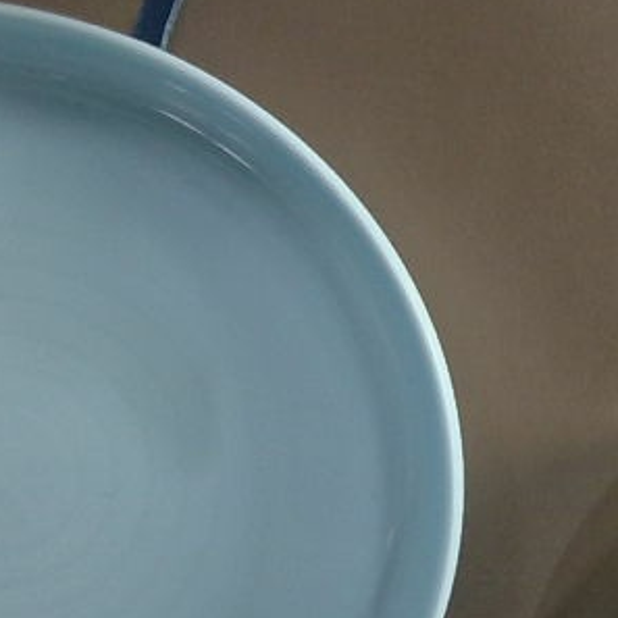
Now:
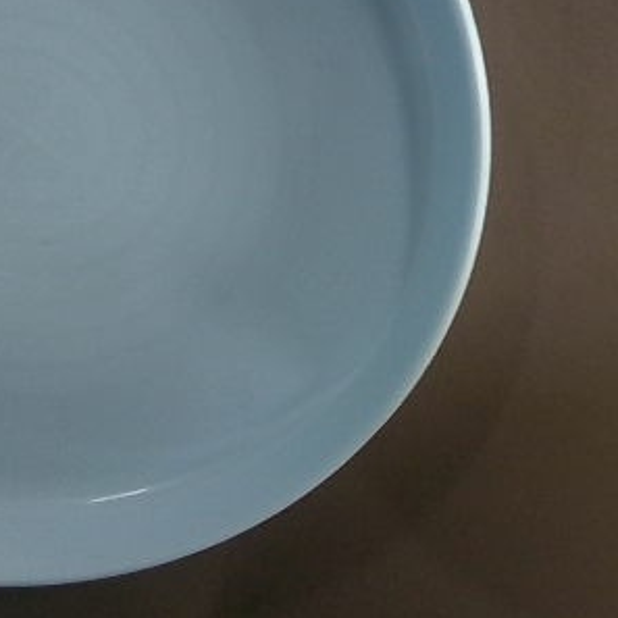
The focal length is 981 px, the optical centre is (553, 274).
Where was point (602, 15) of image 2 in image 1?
[596, 345]
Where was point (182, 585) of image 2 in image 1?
out of view
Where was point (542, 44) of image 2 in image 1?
[535, 373]
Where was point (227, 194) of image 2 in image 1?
[212, 526]
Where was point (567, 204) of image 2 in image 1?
[556, 528]
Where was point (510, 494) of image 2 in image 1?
out of view
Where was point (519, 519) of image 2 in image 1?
out of view
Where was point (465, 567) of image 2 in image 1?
out of view
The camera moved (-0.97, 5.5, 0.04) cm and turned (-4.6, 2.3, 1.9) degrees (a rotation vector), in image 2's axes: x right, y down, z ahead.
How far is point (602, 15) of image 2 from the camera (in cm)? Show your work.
Same point in image 1: (596, 345)
Lens distortion: small
Corrected for the turn = (596, 345) rotated by (4.6, -2.3, -1.9) degrees = (558, 265)
Disparity in y = 265 - 15 = 250 px
Pixels from centre = 265 - 274 = -9 px
Depth = (focal length * move down - pixels from centre * move ahead) / disparity = (981 * 5.5 - (-9) * 0.04) / 250 = (5395.5 - (-0.36)) / 250 = 5395.86 / 250 = 21.6 cm
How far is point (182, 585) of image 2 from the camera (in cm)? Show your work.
Same point in image 1: out of view, so can't triangulate
Depth by eye ≈ 22.2 cm
